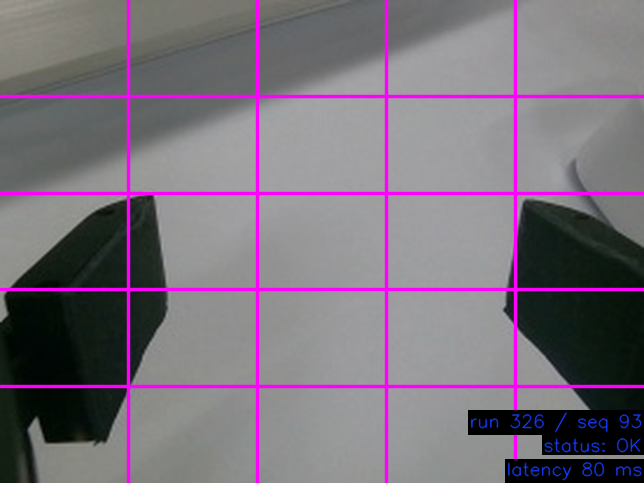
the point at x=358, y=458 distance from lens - 0.180 meters.
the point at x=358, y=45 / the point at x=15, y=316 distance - 0.270 meters.
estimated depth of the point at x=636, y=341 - 0.079 meters.
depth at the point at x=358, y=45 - 0.300 meters.
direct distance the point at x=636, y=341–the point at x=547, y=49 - 0.333 meters.
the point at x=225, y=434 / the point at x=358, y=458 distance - 0.048 meters.
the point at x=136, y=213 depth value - 0.094 meters.
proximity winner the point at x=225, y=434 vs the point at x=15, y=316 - The point at x=15, y=316.
